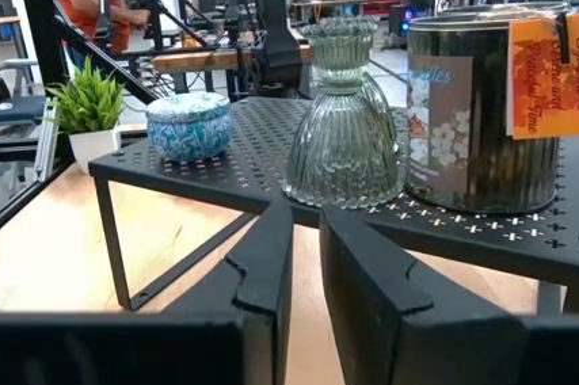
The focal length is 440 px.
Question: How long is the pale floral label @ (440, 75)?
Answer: 6.5 cm

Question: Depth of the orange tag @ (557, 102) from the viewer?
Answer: 18.3 cm

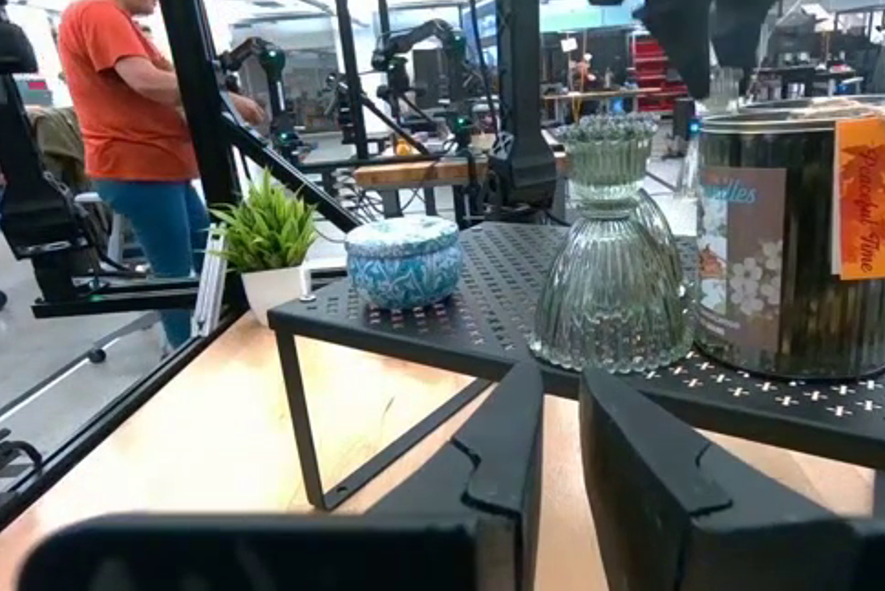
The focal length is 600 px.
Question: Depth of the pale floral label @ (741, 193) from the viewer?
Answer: 20.2 cm

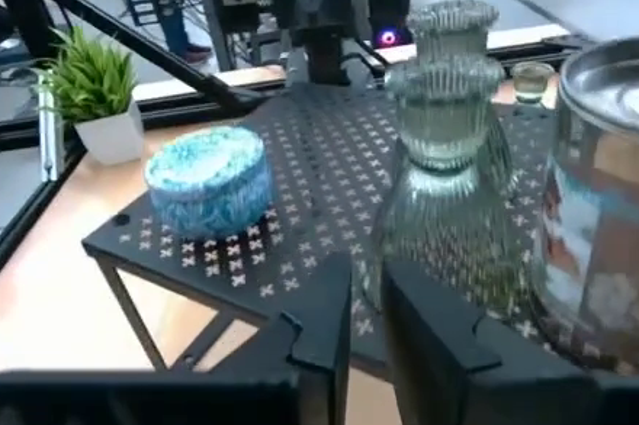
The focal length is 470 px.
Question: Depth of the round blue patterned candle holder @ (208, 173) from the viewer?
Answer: 22.0 cm

